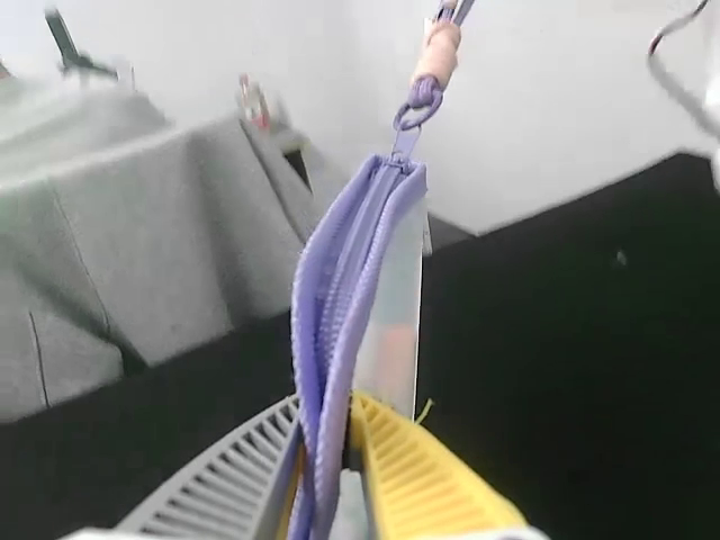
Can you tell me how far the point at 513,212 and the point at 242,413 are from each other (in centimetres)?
130.8

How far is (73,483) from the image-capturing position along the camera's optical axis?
19.32 inches

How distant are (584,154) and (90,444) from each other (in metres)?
1.150

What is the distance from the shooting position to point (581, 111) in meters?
1.169

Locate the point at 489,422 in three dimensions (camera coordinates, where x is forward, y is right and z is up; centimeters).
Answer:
(43.6, 12.1, -13.3)

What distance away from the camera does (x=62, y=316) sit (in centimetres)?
65.5

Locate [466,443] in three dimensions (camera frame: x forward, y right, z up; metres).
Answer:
(0.422, 0.097, -0.147)

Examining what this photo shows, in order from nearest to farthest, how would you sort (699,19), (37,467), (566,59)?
(37,467)
(699,19)
(566,59)

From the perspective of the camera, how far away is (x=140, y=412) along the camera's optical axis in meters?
0.559

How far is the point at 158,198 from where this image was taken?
653 millimetres

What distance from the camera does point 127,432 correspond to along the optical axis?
539 millimetres

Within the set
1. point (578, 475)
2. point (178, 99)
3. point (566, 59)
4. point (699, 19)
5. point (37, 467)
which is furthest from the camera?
point (178, 99)

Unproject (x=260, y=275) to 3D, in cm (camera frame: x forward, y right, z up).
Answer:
(71.2, -12.2, -1.4)

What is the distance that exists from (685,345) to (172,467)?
1.576ft

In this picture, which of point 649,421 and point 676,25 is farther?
point 676,25

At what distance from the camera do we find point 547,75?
1239 mm

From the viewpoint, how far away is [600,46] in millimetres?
1047

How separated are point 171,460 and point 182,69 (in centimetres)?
186.1

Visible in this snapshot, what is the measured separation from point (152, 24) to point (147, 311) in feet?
5.422

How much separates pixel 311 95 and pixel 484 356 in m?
1.773

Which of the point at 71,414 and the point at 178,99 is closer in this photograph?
the point at 71,414

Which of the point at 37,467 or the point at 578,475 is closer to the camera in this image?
the point at 578,475

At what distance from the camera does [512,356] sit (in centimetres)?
50.2
